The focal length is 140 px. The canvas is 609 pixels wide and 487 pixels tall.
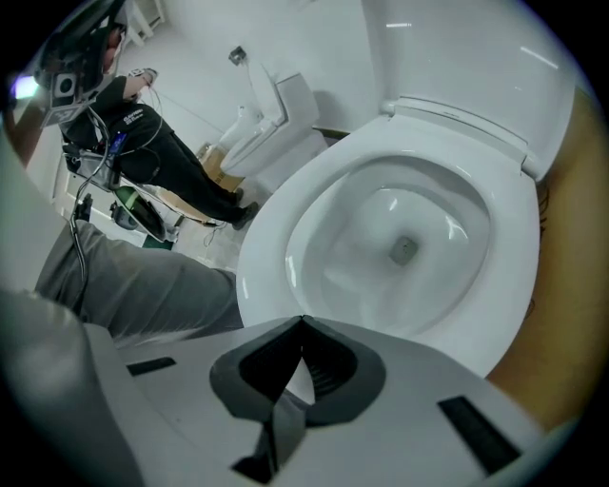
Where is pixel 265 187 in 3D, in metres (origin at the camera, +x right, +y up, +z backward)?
(-0.301, 0.447, -1.029)

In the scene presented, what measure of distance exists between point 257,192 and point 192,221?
1458mm

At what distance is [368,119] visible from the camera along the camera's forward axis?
63.1cm

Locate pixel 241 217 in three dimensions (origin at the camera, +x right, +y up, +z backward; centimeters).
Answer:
(-49.5, 22.8, -105.8)

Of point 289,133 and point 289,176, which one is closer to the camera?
point 289,133

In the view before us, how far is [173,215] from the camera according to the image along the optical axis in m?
2.131

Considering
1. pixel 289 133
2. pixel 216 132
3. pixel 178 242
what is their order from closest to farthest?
pixel 289 133
pixel 216 132
pixel 178 242

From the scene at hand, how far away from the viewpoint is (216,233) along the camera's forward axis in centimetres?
132.8

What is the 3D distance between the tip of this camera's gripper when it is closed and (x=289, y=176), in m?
1.038

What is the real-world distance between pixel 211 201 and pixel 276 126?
24.68 inches

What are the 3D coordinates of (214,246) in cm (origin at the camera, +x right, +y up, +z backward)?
(-87.1, -0.4, -125.9)

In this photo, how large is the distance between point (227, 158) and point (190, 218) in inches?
39.27

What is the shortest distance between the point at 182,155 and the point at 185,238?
1.738 m

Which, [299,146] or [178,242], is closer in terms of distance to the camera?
[299,146]

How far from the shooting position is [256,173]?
0.864 meters

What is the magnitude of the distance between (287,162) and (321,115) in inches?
20.35

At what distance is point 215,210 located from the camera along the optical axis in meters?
0.888

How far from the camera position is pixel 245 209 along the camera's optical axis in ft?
3.526

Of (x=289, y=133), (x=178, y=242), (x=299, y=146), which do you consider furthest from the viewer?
(x=178, y=242)

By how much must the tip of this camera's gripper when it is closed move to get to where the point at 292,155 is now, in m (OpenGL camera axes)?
(-0.074, 0.667, -0.766)

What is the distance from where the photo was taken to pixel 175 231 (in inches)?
83.49

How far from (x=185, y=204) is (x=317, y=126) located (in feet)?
4.989

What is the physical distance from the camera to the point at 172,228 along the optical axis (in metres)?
2.133

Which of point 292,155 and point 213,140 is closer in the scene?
point 292,155

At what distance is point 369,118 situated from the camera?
61.9 cm
